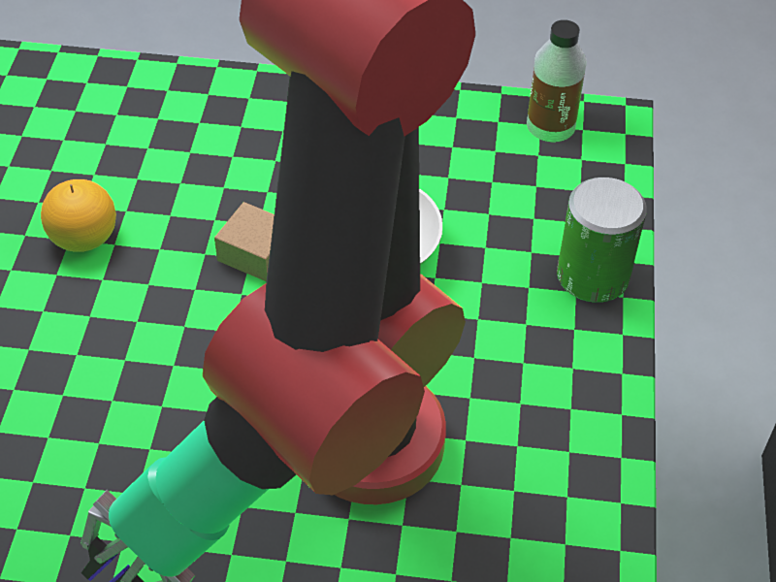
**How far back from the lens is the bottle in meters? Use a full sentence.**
The distance between the lens and the bottle is 1.38 m.

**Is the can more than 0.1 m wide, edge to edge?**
no

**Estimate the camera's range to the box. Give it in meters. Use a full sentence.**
The distance from the camera to the box comes out to 1.30 m.

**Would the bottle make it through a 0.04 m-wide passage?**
no

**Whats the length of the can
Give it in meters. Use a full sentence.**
Taking its longest dimension, the can measures about 0.13 m.

